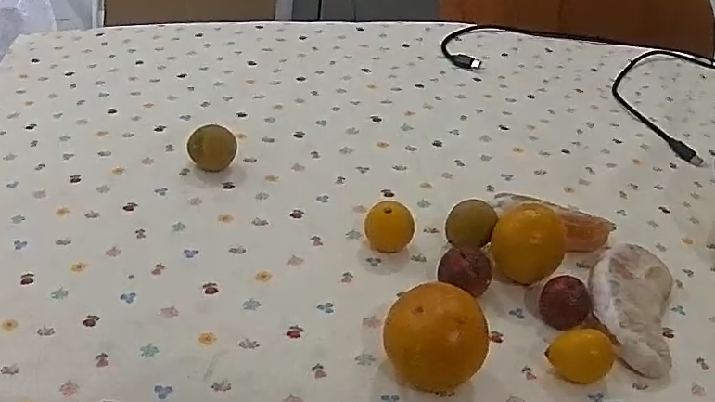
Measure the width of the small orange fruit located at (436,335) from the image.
about 4.1 cm
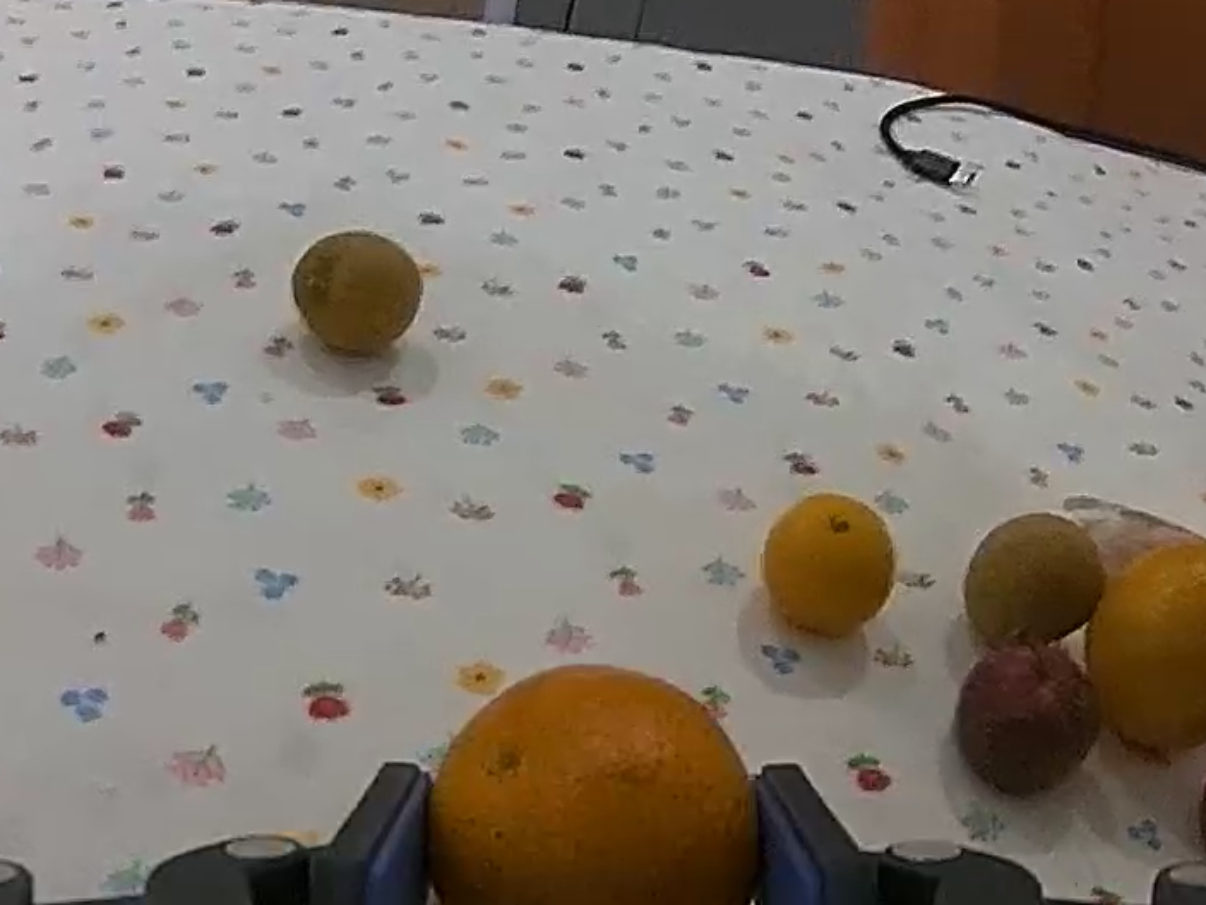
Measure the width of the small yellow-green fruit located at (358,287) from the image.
about 2.7 cm
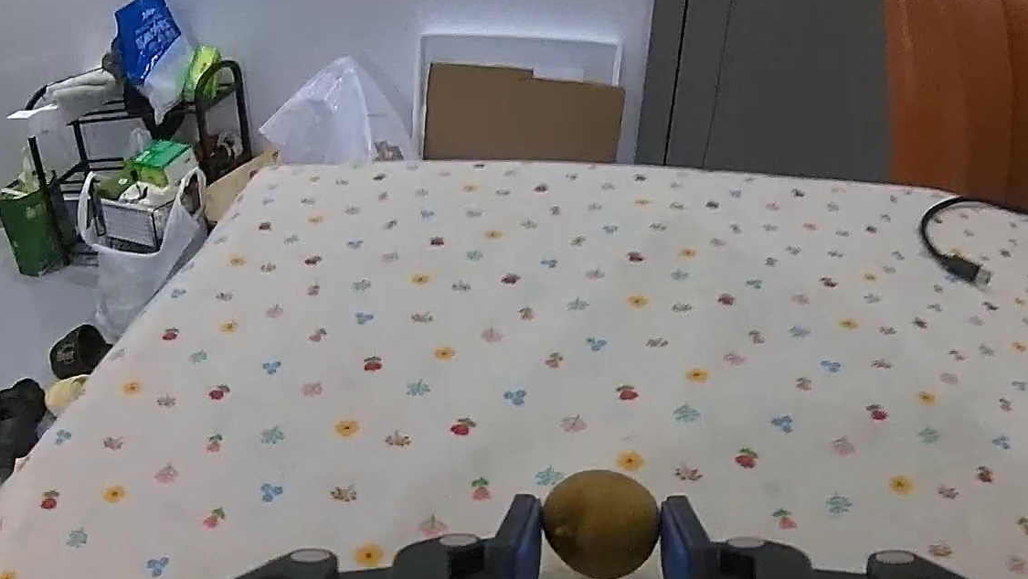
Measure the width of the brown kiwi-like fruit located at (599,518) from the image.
about 2.5 cm
